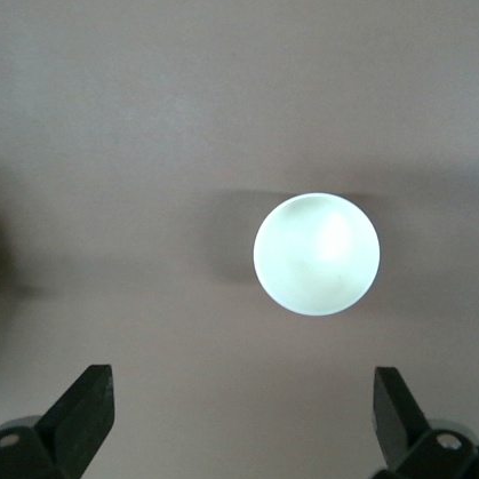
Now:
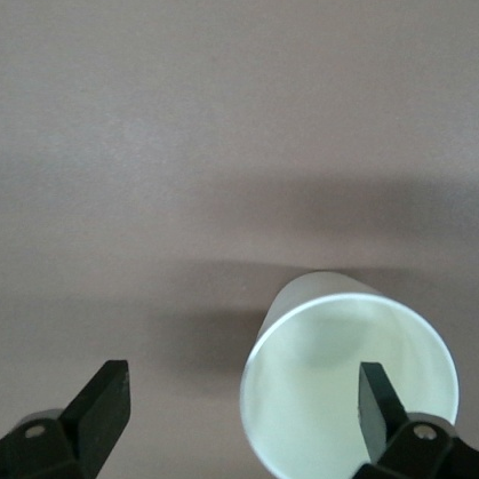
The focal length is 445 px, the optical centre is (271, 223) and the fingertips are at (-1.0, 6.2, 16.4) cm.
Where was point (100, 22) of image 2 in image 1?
[158, 31]
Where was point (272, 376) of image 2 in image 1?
[274, 255]
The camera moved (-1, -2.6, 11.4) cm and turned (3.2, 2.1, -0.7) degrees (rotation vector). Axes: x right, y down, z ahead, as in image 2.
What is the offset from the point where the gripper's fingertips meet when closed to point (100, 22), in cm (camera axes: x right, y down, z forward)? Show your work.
Match in image 1: (158, 31)
Lens distortion: small
With the camera's turn undone = (158, 31) rotated by (-3.2, -2.1, 0.7) degrees = (145, 57)
Shift in x = 145 − 100 = 45 px
Pixels from centre = 145 − 271 = -126 px
Depth = (focal length × move right − pixels from centre × move ahead) ÷ shift = (445 × (-1) − (-126) × 11.4) ÷ 45 = (-445 − (-1436.4)) ÷ 45 = 991.4 ÷ 45 = 22.0 cm
Right of the camera ≈ -8.6 cm
Down from the camera ≈ -10.1 cm
Offset = (right, down, depth) − fingertips = (-8.6, -10.1, 22.0) − (-1.0, 6.2, 16.4) = (-7.6, -16.3, 5.6) cm
Between the fingers? no
